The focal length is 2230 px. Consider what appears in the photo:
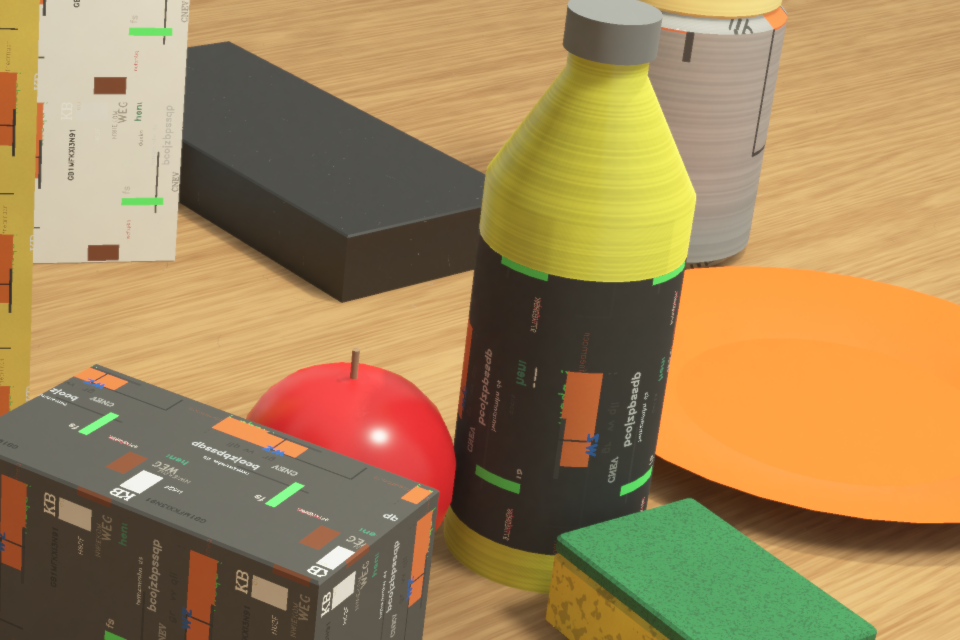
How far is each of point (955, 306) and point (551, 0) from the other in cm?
47.7

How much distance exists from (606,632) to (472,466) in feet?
0.252

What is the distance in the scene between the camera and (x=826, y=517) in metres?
0.818

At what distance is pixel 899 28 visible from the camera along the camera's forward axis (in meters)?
1.400

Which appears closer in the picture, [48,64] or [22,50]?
[22,50]

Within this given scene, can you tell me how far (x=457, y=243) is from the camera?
0.972 meters

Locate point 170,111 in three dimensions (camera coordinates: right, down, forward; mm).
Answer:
(-129, -87, 929)

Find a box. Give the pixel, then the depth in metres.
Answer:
[320,179], 0.980 metres

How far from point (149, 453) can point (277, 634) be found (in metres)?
0.073

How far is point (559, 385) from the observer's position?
28.19 inches

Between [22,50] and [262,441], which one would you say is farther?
[22,50]

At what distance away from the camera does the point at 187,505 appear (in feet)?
2.026

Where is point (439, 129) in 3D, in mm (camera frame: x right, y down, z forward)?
(-21, -98, 1144)

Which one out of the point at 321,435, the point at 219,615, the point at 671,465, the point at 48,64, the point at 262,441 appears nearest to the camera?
the point at 219,615

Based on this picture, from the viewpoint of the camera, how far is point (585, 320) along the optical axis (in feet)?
2.316

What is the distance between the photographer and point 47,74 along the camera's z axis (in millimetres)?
907

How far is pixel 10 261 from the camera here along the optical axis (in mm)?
770

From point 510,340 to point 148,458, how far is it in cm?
13.5
